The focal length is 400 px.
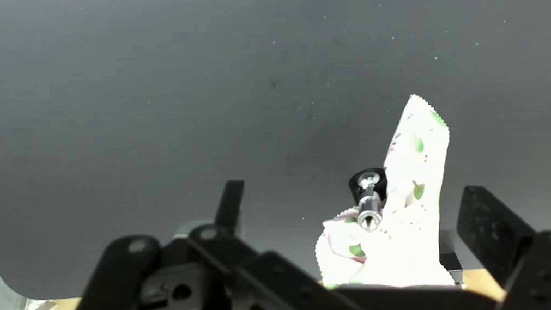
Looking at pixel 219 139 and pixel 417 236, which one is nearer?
pixel 417 236

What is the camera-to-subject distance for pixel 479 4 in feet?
1.420

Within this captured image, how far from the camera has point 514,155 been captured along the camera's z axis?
0.518m

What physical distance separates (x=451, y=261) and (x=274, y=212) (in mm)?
279

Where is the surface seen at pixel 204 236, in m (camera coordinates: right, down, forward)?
(-0.020, 0.023, 0.113)

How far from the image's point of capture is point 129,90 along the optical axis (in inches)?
20.33

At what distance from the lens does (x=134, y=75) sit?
19.91 inches

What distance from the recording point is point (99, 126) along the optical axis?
546 millimetres

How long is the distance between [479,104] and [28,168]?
2.057 ft

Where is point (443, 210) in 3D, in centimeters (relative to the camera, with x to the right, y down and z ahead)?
(23.9, 7.9, 56.9)

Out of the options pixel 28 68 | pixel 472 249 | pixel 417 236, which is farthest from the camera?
pixel 28 68

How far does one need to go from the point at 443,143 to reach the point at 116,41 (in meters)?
0.390

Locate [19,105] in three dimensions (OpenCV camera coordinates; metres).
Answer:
(-0.343, -0.066, 0.541)

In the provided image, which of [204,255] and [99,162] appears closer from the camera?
[204,255]

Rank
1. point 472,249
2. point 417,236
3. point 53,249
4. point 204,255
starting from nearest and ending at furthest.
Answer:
point 204,255 < point 472,249 < point 417,236 < point 53,249

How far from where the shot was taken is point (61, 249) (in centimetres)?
66.8

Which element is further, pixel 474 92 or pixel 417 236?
pixel 474 92

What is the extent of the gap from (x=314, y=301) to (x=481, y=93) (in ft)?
1.569

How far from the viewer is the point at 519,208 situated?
559mm

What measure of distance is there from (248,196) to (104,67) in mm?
258

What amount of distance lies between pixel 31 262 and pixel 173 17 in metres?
0.506

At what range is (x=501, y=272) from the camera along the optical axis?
131 mm

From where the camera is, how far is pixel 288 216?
0.595 metres
